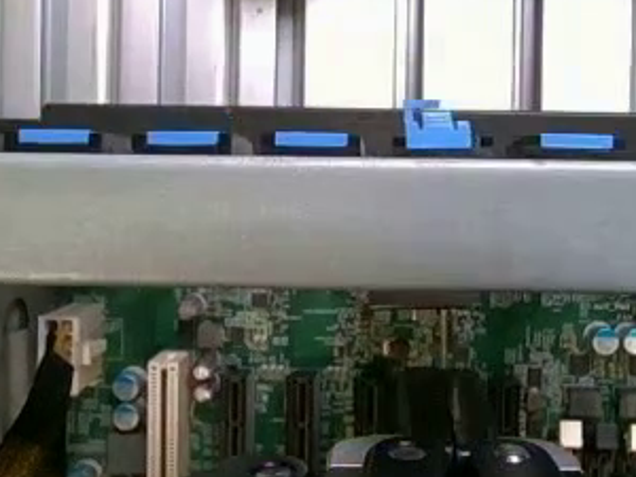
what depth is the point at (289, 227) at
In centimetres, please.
10.6
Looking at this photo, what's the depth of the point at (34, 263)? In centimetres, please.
10.9
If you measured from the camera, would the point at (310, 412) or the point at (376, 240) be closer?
point at (376, 240)
